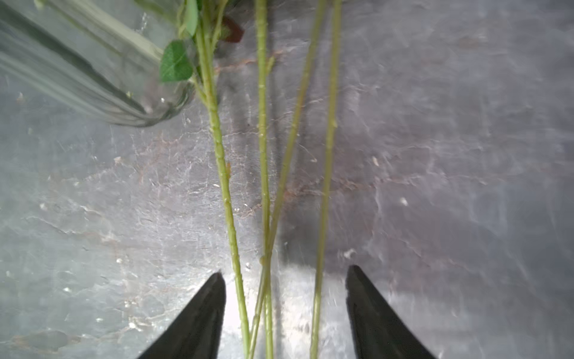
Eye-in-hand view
### How far is the thin green stem at (204, 49) from my fingertips?
~5.5 inches

### Determine whether the gripper is lined up with the long green stem at (331, 125) to a tolerance of 1 inch.
no

### Tool tip moves 8 inches along its heading. Still short of the long green stem at (331, 125) afterwards?
no

